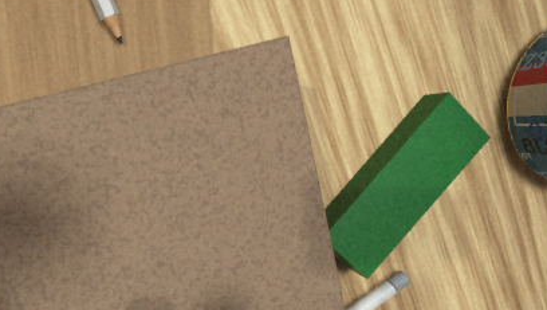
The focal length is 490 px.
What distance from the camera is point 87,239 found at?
0.143m

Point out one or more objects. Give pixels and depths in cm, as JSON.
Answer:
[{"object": "block", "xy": [402, 181], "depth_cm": 24.7}, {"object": "box", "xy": [87, 274], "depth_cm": 14.4}]

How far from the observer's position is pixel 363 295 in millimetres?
262

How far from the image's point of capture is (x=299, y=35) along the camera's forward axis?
0.246 m

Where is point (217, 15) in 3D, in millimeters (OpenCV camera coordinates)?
(-27, -63, 233)

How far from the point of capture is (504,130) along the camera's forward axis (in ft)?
0.939

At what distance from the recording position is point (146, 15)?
0.720ft

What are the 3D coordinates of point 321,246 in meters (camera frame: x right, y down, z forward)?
(0.015, 0.031, 0.169)

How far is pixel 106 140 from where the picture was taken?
0.144 m

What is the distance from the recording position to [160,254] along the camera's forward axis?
15.1 centimetres

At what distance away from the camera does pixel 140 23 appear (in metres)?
0.219
